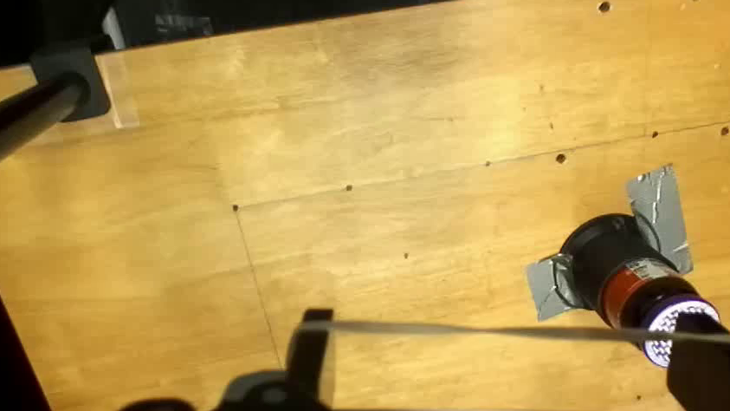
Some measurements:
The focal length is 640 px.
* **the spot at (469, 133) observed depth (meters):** 0.569
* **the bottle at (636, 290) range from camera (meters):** 0.528
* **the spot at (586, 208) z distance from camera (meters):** 0.609
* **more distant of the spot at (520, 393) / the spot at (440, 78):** spot at (520, 393)
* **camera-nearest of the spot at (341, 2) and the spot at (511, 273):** spot at (511, 273)
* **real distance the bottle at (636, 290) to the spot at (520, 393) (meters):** 0.212
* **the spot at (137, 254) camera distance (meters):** 0.580
